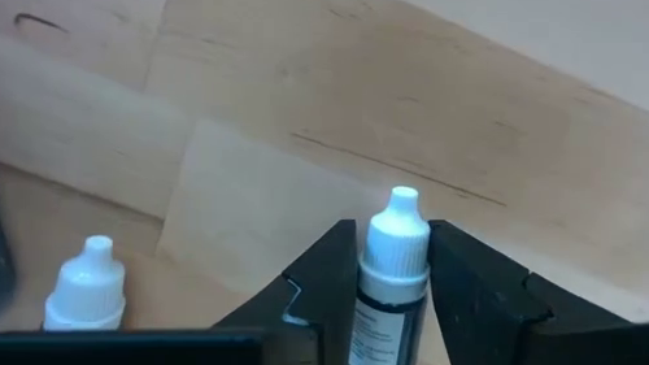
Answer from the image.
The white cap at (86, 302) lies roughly 8.0 cm from the fingertips.
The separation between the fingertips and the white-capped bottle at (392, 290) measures 1.7 cm.
